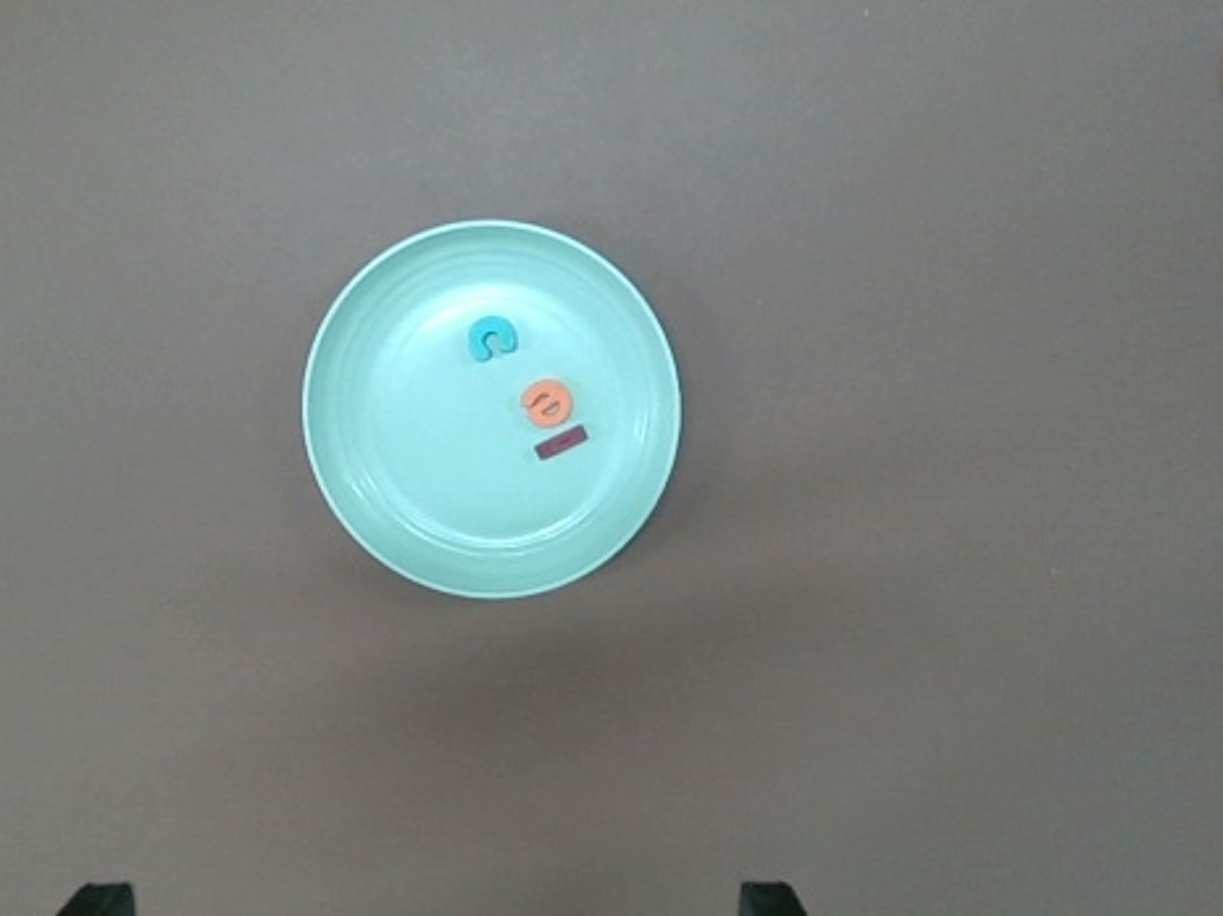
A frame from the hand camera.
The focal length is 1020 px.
Does the green plate surpass 9 cm in width? Return a boolean.
Answer:
True
Checking: how far is the green plate from my camera right now? (Unit: centimeters) Digits only.
Answer:
56.0
